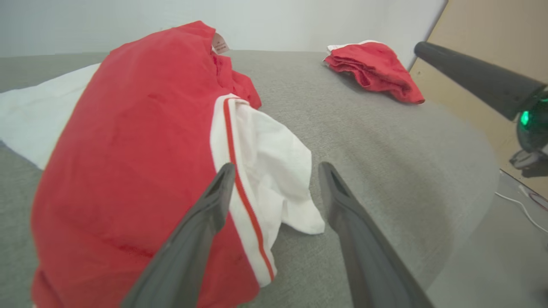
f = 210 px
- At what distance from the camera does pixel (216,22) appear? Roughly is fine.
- 53 cm
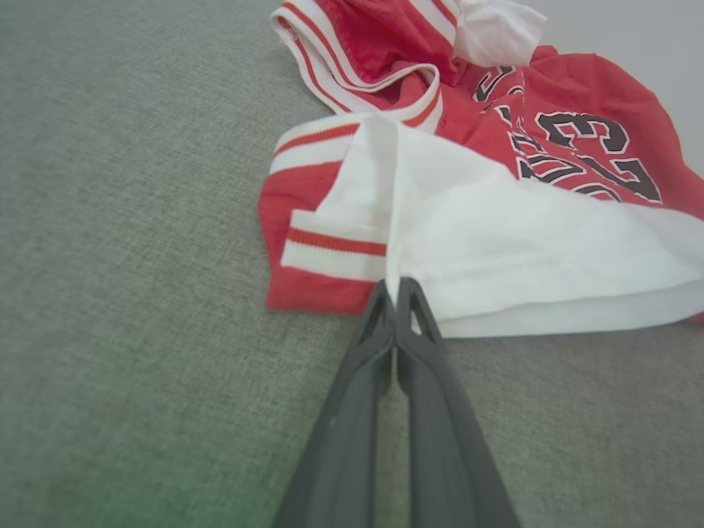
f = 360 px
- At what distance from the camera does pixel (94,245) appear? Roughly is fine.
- 11 cm
